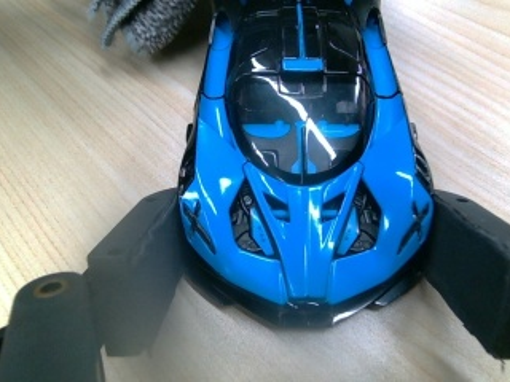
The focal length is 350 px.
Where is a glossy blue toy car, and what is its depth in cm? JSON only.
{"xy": [306, 185], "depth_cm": 9.2}
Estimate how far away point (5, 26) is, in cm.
16.3
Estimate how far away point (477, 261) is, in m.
0.068
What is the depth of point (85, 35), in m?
0.159
